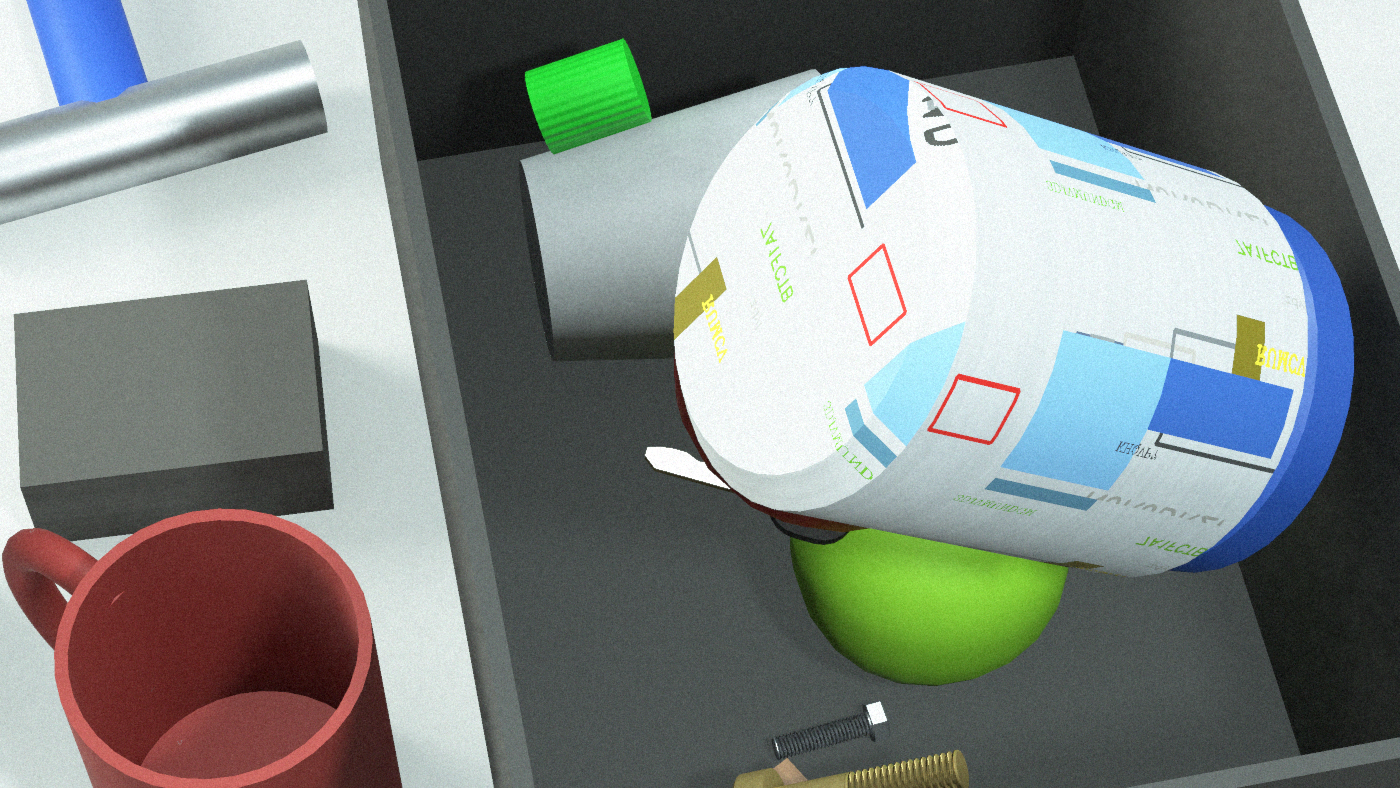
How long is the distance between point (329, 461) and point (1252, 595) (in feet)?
0.785

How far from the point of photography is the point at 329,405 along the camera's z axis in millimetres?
864

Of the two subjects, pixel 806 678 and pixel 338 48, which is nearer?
pixel 806 678

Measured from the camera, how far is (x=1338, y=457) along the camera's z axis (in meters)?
0.733

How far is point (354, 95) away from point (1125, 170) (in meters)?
0.336

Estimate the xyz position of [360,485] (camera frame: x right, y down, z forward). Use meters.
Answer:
(-0.088, 0.024, 0.852)

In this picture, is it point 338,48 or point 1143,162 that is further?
point 338,48

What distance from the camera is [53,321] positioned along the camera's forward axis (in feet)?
2.766

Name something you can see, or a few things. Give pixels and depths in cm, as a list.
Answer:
- block [171,409]: 82.9 cm
- jar [1006,334]: 59.9 cm

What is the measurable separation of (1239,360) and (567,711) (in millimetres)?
240

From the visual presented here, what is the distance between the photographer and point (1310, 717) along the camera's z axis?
792 mm

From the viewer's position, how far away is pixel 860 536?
2.517 feet

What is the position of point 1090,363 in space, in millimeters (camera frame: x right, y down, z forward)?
(73, -6, 612)

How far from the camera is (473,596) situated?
67.6cm

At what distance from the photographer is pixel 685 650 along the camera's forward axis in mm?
823

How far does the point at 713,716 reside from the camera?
32.01 inches

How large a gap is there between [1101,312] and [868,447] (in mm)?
52

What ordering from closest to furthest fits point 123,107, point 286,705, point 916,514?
point 916,514 < point 286,705 < point 123,107
